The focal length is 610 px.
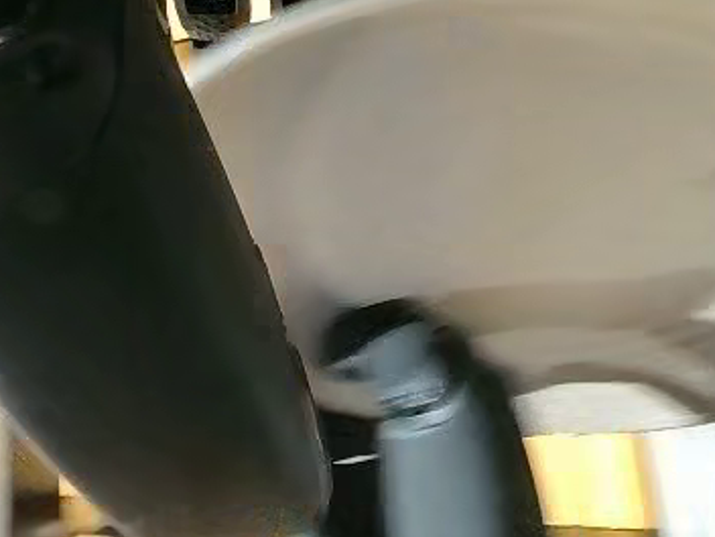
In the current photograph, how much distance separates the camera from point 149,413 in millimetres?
69

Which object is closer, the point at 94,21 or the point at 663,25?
the point at 94,21

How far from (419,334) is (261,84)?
0.285ft

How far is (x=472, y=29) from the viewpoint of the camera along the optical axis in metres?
0.106

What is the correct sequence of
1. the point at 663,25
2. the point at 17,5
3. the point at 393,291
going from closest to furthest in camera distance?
the point at 17,5 → the point at 663,25 → the point at 393,291

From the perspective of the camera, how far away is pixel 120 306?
59mm

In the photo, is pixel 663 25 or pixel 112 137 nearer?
pixel 112 137

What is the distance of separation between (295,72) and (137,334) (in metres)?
0.067

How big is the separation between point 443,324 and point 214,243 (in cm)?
12.4

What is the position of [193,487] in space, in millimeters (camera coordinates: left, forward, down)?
(21, 79, 29)

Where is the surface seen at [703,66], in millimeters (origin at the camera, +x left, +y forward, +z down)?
(-61, 120, -37)

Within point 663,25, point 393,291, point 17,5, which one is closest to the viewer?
point 17,5

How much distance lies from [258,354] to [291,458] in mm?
20

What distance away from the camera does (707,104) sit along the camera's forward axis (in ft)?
0.429

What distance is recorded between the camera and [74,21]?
4.7cm

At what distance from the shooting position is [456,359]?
17.3cm

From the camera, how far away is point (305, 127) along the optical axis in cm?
12.6

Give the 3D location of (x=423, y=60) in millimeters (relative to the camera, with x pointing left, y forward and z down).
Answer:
(-12, 115, -38)

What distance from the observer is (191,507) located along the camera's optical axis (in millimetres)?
82

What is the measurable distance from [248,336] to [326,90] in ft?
0.209

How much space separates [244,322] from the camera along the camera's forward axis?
7.0 centimetres

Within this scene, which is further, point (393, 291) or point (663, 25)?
point (393, 291)
